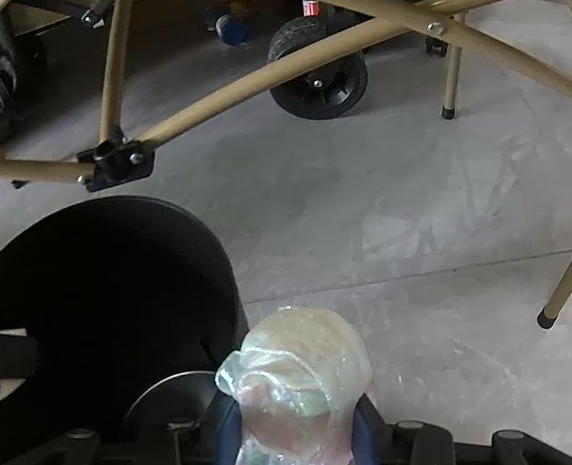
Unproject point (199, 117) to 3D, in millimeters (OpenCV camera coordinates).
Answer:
(-54, -72, 278)

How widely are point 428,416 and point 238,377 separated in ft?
1.33

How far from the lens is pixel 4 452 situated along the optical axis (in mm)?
250

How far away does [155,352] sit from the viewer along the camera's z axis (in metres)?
0.48

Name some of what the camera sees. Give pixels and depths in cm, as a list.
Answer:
- crumpled iridescent plastic wrapper (295, 394): 11.8 cm

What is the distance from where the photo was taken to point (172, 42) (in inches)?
43.69

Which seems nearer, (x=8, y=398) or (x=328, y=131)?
(x=8, y=398)

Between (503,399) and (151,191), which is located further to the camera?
(151,191)

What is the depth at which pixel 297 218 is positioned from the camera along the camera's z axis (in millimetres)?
662

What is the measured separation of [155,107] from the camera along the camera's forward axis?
0.90m

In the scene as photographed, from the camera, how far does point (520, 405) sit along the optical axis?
450mm

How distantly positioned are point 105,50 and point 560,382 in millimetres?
1283

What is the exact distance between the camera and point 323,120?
80.5 cm

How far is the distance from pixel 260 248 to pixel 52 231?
34.4 cm

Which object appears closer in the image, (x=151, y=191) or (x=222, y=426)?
(x=222, y=426)

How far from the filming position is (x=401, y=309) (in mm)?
550

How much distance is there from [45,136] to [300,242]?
659 millimetres

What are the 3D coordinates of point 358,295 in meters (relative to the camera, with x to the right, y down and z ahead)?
(0.091, 0.078, 0.569)
